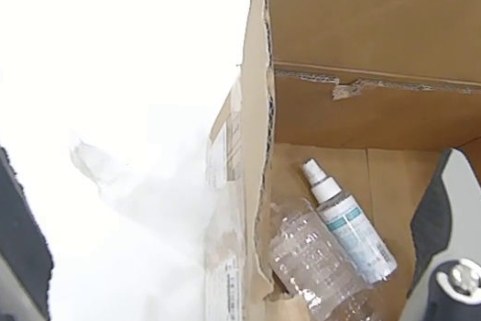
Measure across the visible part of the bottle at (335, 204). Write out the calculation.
Actual size ≈ 13.5 cm
Edge pixels: (306, 162), (386, 277)
Size in pixels = √((386 − 306)² + (277 − 162)²) = 140 px
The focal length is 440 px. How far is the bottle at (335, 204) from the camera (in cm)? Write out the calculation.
Depth = focal length × actual size ÷ size in pixels = 440 × 13.5 ÷ 140 = 42.4 cm
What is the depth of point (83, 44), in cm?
47.5
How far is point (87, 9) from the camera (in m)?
0.49
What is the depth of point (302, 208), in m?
0.45
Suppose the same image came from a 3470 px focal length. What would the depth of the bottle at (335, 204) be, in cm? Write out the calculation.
Depth = focal length × actual size ÷ size in pixels = 3470 × 13.5 ÷ 140 = 334.6 cm
